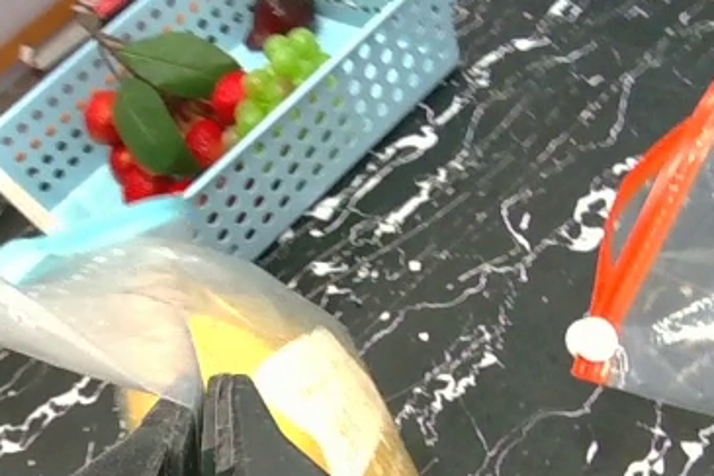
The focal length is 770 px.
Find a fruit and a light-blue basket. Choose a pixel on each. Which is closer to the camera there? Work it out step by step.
Fruit: pixel (100, 128), depth ≈ 52.4 cm
Light-blue basket: pixel (384, 20), depth ≈ 44.4 cm
Comparison: 44.4 < 52.4
Closer: light-blue basket
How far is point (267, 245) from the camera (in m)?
0.484
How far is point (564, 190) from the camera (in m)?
0.426
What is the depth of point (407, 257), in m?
0.442
